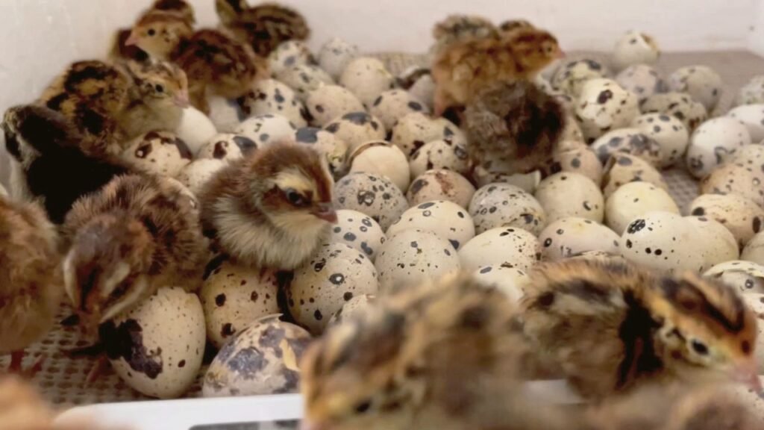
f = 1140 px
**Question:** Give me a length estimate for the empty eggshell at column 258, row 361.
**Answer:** 0.032 m

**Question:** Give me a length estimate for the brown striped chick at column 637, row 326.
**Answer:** 0.058 m

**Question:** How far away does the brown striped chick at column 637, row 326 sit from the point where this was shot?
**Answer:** 0.284 m

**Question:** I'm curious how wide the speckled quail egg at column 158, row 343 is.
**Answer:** 0.027 m

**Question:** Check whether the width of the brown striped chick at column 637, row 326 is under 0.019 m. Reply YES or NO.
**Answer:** NO

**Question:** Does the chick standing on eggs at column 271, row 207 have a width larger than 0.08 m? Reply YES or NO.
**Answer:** NO

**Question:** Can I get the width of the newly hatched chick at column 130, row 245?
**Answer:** 0.038 m

